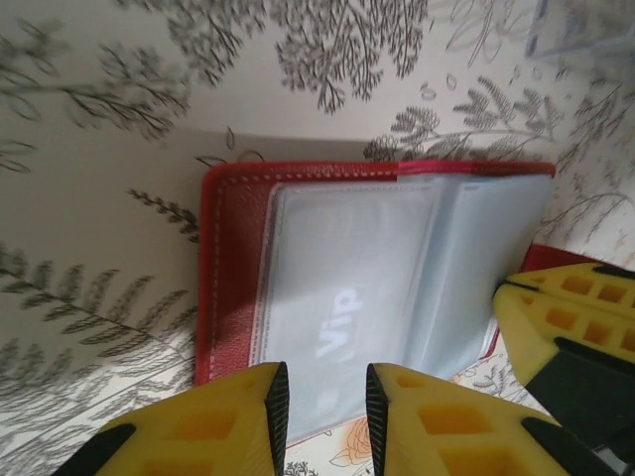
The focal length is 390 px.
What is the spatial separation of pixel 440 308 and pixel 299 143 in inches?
3.43

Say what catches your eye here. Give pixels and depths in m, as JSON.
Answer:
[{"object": "pale Vip card", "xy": [337, 342], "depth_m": 0.125}]

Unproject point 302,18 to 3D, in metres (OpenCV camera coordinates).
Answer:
(-0.004, -0.052, 0.090)

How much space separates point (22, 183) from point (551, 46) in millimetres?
171

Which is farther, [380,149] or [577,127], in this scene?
[577,127]

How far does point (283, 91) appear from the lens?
0.094 m

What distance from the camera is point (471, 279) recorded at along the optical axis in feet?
0.513

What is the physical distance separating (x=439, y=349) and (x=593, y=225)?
14.4 cm

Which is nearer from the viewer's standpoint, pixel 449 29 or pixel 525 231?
pixel 449 29

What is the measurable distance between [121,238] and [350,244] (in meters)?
0.059

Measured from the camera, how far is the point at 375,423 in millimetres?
86

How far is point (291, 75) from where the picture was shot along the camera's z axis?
93 millimetres

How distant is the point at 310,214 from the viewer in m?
0.100

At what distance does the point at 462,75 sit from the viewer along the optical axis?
12.5cm

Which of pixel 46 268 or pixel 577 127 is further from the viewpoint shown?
pixel 577 127

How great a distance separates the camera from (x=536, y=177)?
0.161 metres

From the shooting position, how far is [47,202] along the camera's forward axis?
0.076 meters

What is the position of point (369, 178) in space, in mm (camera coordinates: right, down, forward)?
(14, -17, 109)
